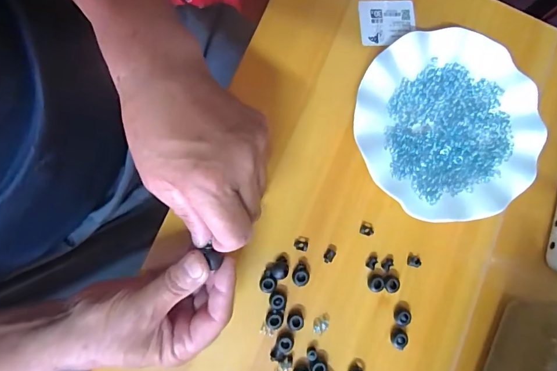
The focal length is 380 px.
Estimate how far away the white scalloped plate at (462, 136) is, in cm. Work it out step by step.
Edge pixels: (449, 27), (449, 223)
Physical span: about 18.9 cm
Span in pixels = 223 - 27 = 196 px
Distance from the camera = focal length * physical span / span in pixels = 380 * 18.9 / 196 = 36.6 cm
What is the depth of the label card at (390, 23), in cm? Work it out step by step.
Edge pixels: (359, 22), (415, 23)
Physical span: about 5.9 cm
Span in pixels = sqrt((415 - 359)^2 + (23 - 22)^2) = 56 px
Distance from the camera = focal length * physical span / span in pixels = 380 * 5.9 / 56 = 40.0 cm
